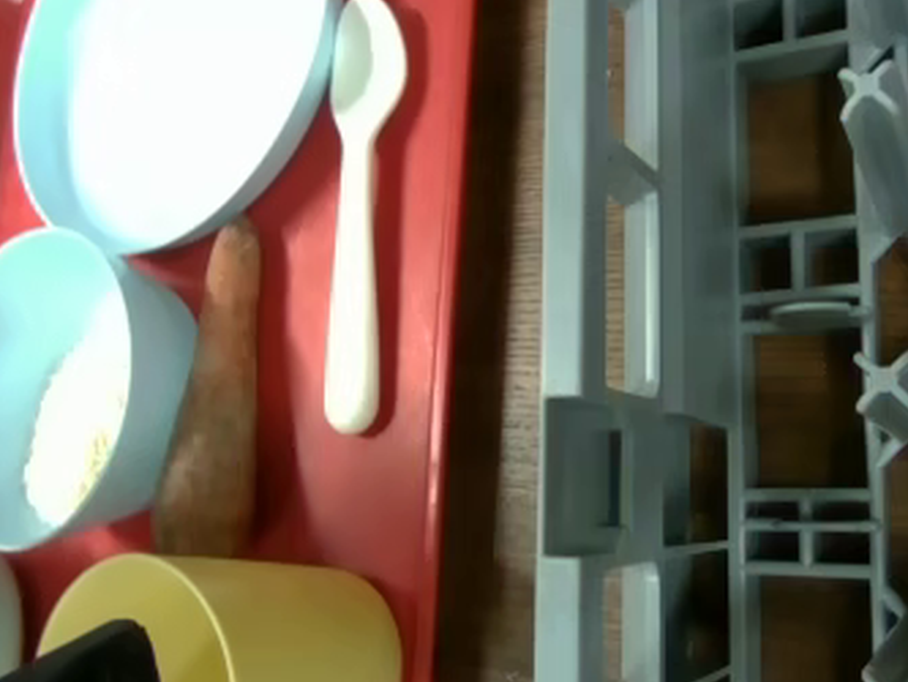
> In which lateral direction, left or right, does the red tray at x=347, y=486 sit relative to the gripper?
left
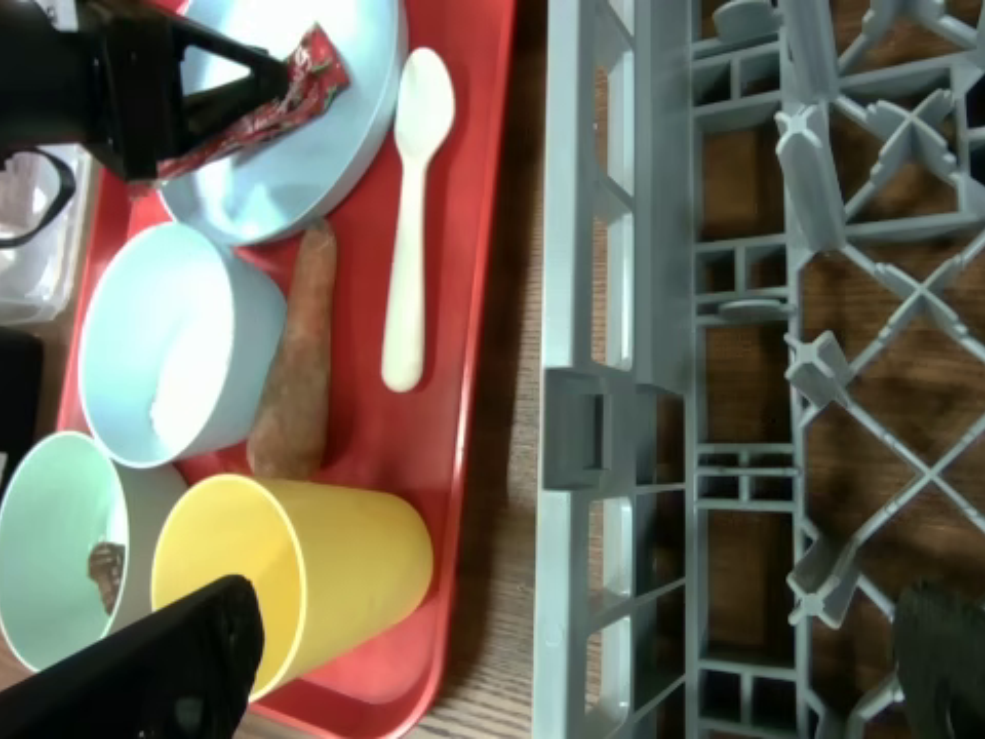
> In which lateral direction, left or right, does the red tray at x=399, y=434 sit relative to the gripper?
left
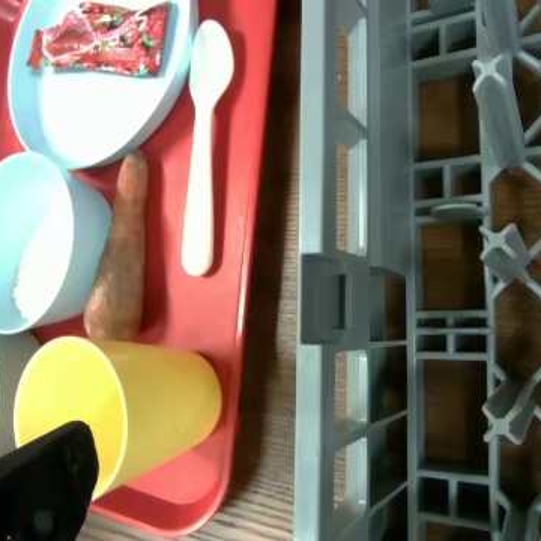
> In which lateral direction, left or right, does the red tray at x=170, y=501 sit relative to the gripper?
left
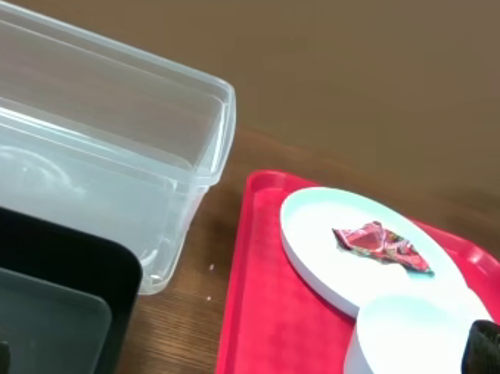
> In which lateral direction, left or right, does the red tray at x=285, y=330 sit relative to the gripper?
right
